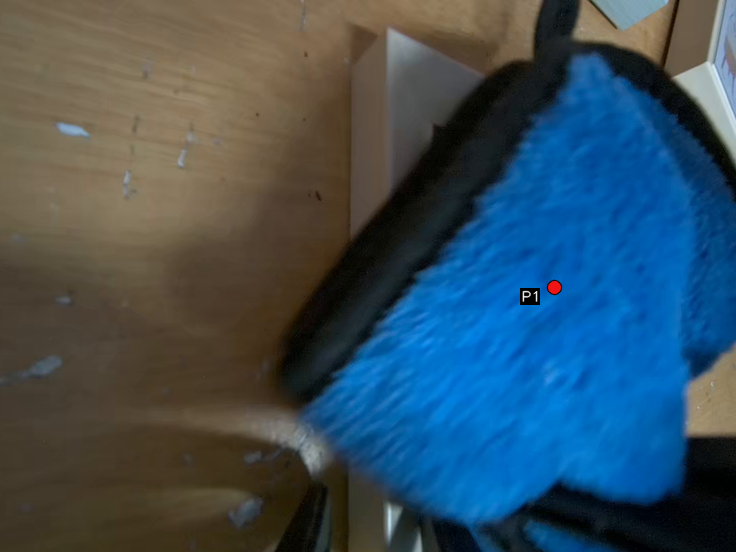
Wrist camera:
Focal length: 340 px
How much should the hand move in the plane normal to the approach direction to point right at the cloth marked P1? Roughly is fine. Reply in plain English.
0.03 m to the right and 0.06 m up, then it's aligned.
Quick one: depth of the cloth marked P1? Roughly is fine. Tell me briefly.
0.06 m.
